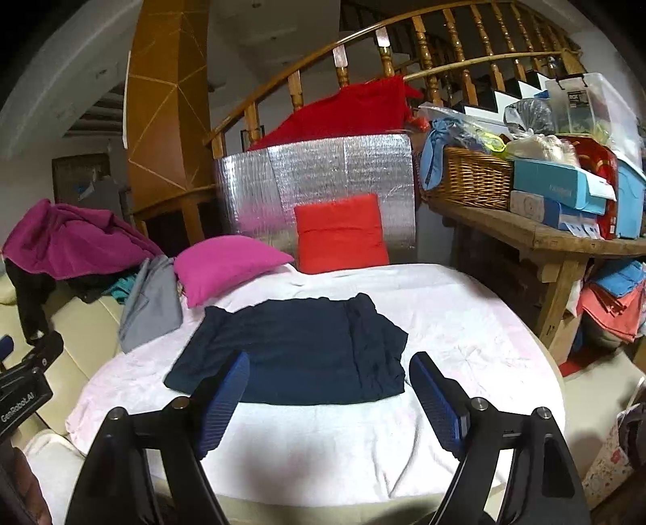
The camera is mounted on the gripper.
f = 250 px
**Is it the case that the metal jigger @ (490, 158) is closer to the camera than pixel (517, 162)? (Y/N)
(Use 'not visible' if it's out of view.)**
not visible

